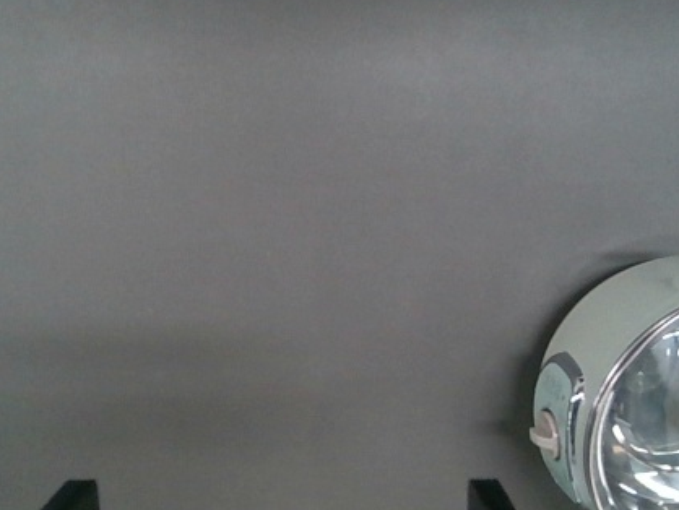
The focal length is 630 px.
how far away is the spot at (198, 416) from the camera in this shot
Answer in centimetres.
60.0cm.
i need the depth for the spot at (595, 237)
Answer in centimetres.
57.4cm.
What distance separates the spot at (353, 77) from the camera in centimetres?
55.4cm.
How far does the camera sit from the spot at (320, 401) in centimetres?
59.7cm.
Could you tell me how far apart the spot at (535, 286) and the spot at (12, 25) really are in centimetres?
52.3cm.
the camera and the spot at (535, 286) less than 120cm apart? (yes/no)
Yes.
